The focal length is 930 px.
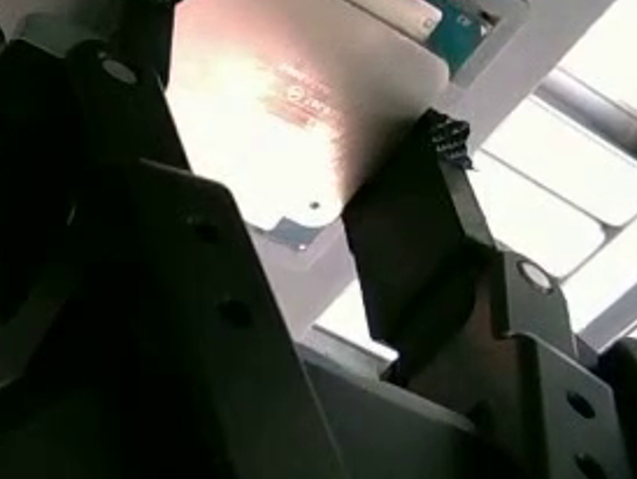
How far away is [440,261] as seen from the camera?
0.424 feet

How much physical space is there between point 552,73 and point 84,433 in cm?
13.1

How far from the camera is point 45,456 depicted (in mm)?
69

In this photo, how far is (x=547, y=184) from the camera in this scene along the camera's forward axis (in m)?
0.195

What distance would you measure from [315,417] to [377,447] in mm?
12

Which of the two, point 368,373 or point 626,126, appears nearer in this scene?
point 626,126

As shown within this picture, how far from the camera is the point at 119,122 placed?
3.91 inches

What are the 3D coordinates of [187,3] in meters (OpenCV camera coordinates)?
(-0.019, -0.035, 0.132)

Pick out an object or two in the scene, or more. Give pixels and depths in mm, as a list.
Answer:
- cpu [284,94]: 142 mm

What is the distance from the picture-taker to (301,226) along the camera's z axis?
0.532ft

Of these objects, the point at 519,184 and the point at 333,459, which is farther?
the point at 519,184

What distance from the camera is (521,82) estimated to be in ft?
0.556

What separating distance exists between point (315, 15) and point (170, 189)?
0.187ft

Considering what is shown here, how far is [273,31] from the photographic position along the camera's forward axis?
5.38 inches

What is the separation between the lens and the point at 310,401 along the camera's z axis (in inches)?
2.99

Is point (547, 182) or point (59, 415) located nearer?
point (59, 415)

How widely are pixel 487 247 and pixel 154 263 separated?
0.191 ft

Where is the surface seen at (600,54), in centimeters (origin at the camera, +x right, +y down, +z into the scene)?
(5.2, -3.5, 17.6)
